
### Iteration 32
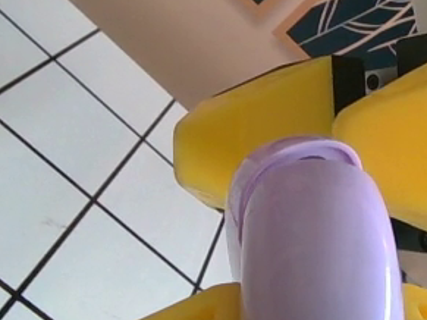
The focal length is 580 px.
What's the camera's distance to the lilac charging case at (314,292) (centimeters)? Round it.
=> 7 cm or so.
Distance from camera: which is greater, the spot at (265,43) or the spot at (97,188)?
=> The spot at (265,43) is the farther one.
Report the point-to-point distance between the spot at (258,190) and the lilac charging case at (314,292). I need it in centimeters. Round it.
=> Straight line: 2 cm.

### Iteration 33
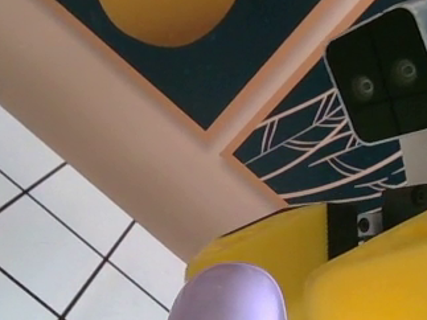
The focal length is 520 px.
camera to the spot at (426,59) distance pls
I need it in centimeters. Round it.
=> About 17 cm.

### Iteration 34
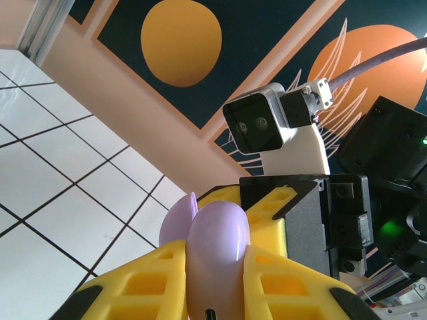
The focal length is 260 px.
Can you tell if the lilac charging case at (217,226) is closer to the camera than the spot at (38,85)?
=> Yes
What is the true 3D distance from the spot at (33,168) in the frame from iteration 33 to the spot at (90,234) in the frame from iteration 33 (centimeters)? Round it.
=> About 9 cm, straight-line.

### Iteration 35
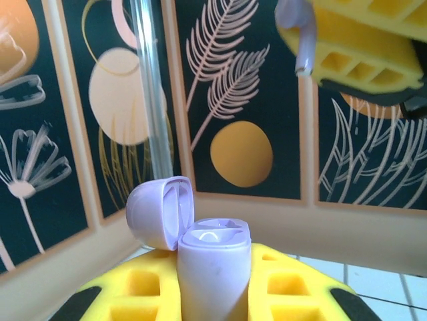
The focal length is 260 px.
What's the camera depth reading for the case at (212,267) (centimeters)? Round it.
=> Its depth is about 6 cm.
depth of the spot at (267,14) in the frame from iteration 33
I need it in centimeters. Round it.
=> Estimated at 58 cm.
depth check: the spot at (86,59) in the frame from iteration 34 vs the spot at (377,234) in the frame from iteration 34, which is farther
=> It would be the spot at (86,59) in the frame from iteration 34.
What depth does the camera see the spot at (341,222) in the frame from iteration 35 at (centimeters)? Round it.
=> Looks like 63 cm.
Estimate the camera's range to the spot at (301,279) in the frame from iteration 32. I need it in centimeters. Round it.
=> Around 7 cm.
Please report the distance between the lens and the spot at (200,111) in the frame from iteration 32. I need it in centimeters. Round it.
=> Roughly 16 cm from the viewpoint.
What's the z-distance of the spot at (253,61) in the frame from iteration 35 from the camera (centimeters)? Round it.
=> 64 cm.
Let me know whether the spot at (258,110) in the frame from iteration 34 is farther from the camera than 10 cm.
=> Yes
